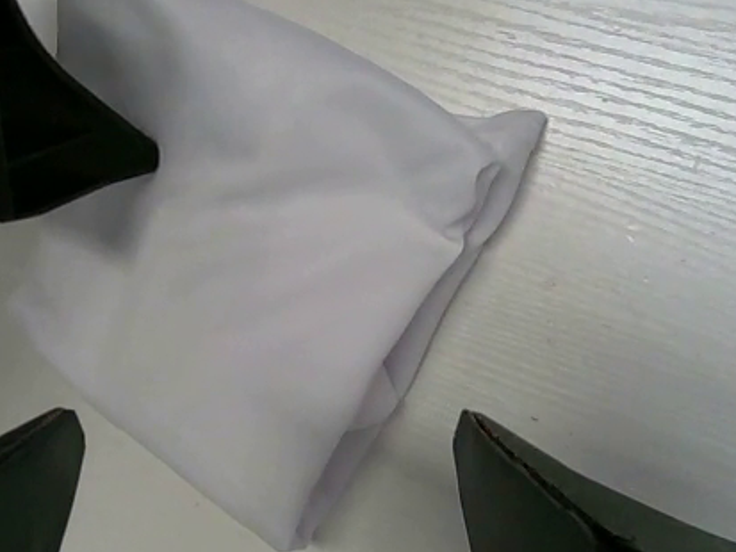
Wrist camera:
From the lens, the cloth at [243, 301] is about 28.1 cm away.
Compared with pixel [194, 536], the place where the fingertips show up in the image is higher.
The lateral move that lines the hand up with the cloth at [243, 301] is 1.6 cm to the left.
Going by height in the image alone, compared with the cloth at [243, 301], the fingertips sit lower.
